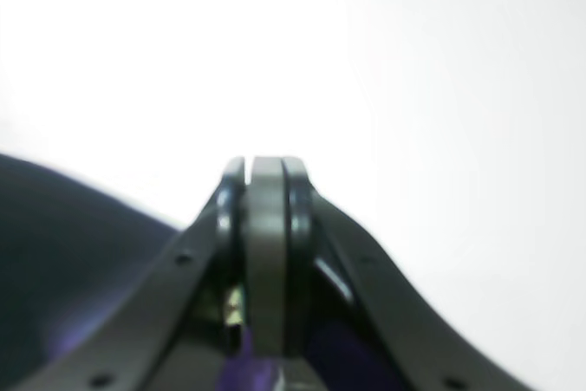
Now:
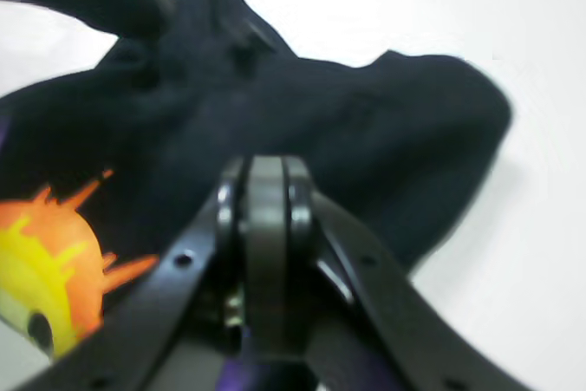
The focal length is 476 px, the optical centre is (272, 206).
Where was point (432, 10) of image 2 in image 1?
[288, 87]
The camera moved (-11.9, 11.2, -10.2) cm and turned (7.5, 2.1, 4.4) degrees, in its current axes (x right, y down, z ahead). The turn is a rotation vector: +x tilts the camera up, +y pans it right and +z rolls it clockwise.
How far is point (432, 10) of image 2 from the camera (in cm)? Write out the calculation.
Match in image 1: (288, 87)
Lens distortion: small
With the camera's turn undone = (288, 87) rotated by (-7.5, -2.1, -4.4) degrees = (264, 151)
Disparity in x = 264 - 432 = -168 px
Pixels from centre = 264 - 272 = -8 px
Depth = (focal length × move right - pixels from centre × move ahead) / disparity = (476 × (-11.9) - (-8) × (-10.2)) / (-168) = (-5664.4 - 81.6) / (-168) = -5746 / (-168) = 34.2 cm
